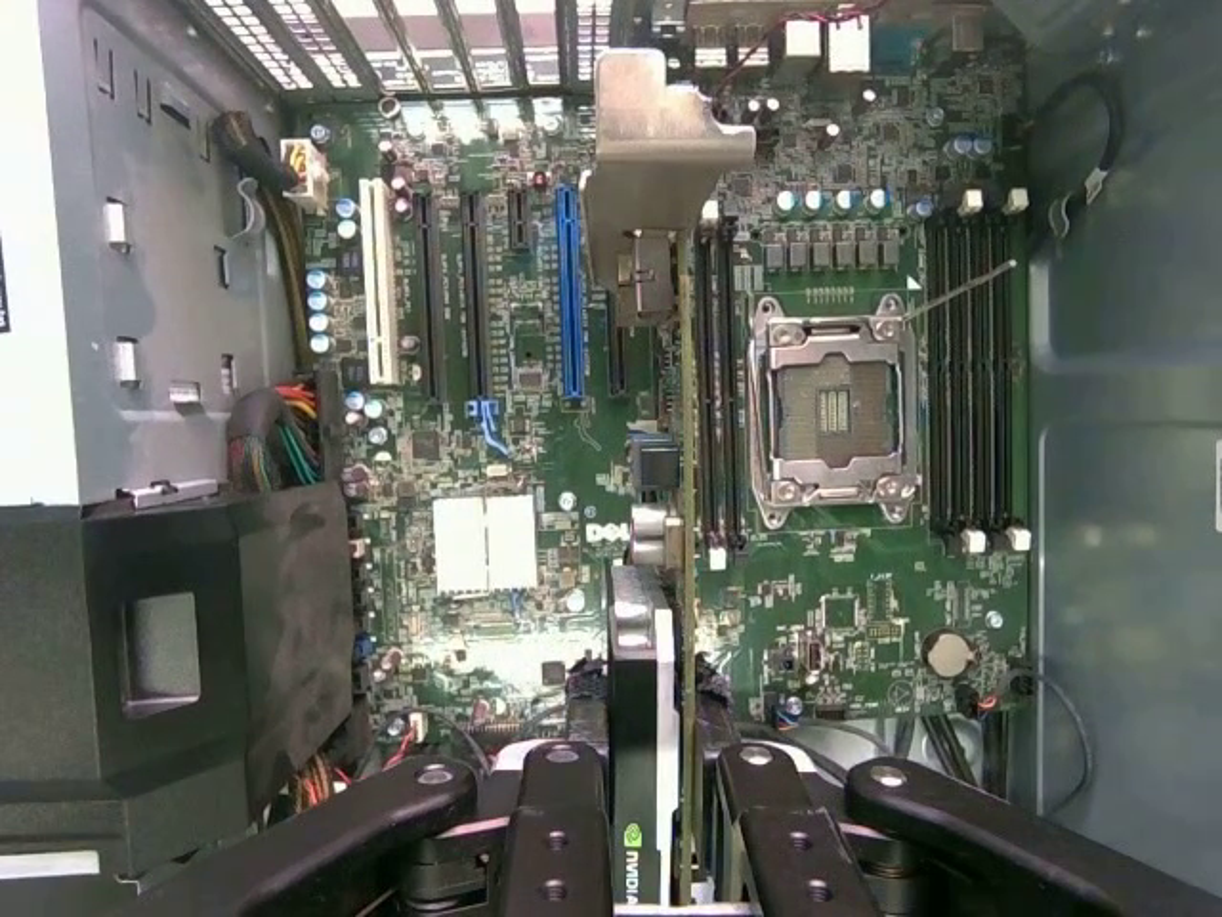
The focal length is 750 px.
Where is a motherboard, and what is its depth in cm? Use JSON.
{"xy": [863, 545], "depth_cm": 34.3}
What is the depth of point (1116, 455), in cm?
28.9
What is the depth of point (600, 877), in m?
0.077
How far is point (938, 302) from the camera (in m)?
0.309
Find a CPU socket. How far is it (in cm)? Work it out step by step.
Location: (833, 381)
Edges: (829, 320), (834, 503)
Apparent span = √((834 - 829)² + (503 - 320)²) = 183 px
Physical span ≈ 8.2 cm
Distance = focal length × physical span / apparent span = 750 × 8.2 / 183 = 33.6 cm
